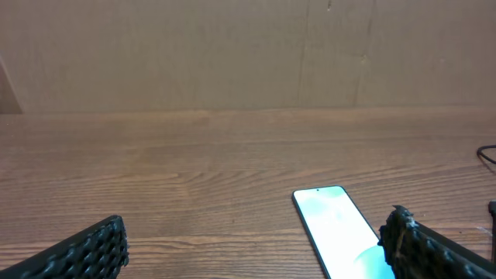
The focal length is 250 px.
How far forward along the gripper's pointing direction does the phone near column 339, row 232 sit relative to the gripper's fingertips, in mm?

Roughly 139 millimeters.

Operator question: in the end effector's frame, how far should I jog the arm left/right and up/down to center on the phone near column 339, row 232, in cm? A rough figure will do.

10 centimeters to the right and 15 centimeters down.

